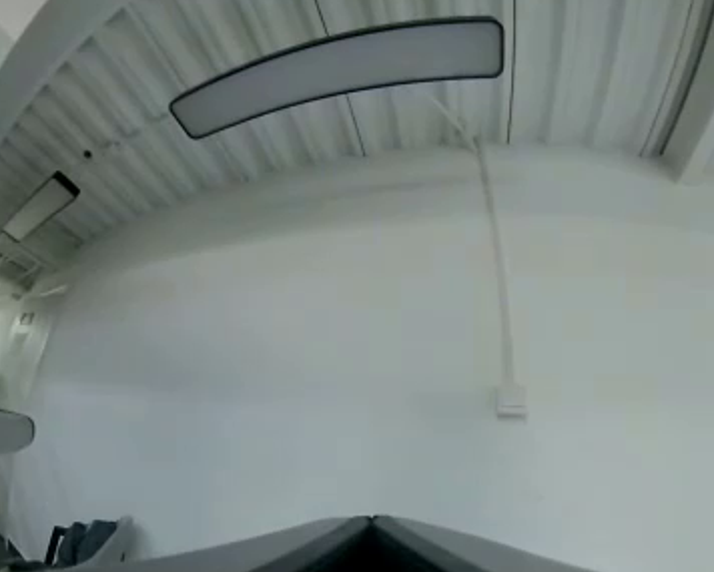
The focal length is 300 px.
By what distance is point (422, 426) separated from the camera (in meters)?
0.761

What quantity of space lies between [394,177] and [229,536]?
1.559 metres

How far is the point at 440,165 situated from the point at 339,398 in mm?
1120

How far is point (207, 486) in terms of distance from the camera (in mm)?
813

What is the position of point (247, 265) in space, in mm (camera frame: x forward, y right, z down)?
(1331, -480, -100)

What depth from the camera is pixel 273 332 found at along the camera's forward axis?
1086 mm

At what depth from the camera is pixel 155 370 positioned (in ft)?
3.823

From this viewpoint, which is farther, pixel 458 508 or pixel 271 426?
pixel 271 426

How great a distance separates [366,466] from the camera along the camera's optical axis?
734 millimetres

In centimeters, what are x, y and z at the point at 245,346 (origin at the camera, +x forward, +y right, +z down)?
(108.7, -42.0, 21.2)

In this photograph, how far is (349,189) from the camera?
4.709ft

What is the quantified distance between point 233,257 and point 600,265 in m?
1.499

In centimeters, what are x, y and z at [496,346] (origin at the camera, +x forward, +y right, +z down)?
(84.0, 41.9, 16.7)

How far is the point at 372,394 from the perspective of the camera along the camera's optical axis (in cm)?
85.5

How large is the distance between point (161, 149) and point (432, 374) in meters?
1.864

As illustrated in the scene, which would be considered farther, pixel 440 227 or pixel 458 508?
pixel 440 227

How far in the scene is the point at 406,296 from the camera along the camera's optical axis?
3.354ft

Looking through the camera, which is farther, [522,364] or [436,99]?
[436,99]

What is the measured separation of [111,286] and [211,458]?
1.463m

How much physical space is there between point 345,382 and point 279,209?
95.9cm

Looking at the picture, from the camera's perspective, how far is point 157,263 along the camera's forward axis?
62.97 inches

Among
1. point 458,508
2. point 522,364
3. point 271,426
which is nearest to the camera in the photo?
point 458,508

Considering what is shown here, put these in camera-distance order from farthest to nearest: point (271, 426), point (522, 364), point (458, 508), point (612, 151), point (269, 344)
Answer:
1. point (612, 151)
2. point (269, 344)
3. point (271, 426)
4. point (522, 364)
5. point (458, 508)
